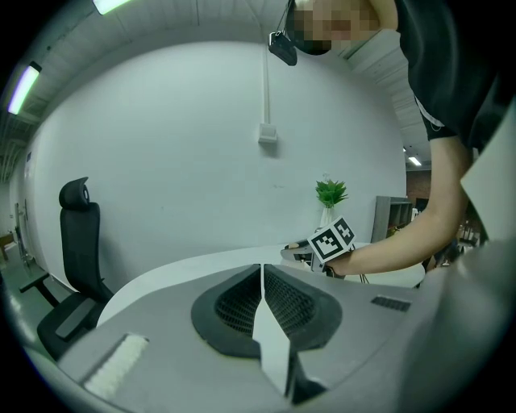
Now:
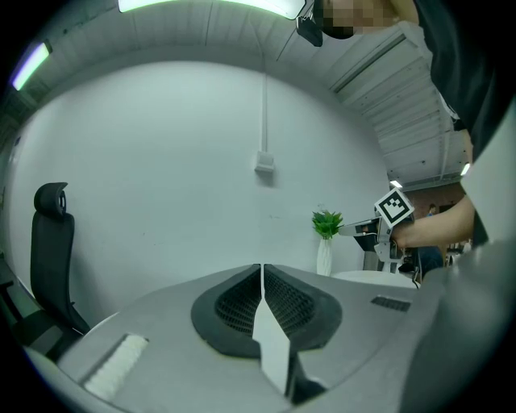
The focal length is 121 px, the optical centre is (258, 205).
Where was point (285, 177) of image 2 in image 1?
[289, 147]
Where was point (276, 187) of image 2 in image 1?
[281, 157]
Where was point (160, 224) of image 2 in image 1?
[176, 198]
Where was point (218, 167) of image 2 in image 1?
[223, 142]
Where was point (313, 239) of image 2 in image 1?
[317, 209]
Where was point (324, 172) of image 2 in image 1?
[331, 141]
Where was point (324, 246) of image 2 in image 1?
[326, 215]
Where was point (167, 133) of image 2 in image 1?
[172, 116]
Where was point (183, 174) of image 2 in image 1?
[192, 152]
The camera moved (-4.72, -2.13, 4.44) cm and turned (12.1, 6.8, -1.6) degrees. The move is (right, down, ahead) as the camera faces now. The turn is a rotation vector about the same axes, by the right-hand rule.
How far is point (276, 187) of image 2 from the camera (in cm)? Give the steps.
Same point in image 1: (281, 157)
Lens distortion: small
Without the rotation = (281, 157) rotated by (-12.1, -6.8, 1.6) degrees = (266, 186)
Disparity in x = 266 - 276 = -10 px
Pixels from centre = 266 - 258 = 8 px
Depth = (focal length * move right - pixels from centre * move ahead) / disparity = (121 * (-4.72) - 8 * 4.44) / (-10) = (-571.12 - 35.52) / (-10) = -606.64 / (-10) = 60.7 cm
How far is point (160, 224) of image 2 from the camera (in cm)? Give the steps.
Same point in image 1: (176, 198)
Lens distortion: too large to triangulate
Depth by eye ~ 42.9 cm
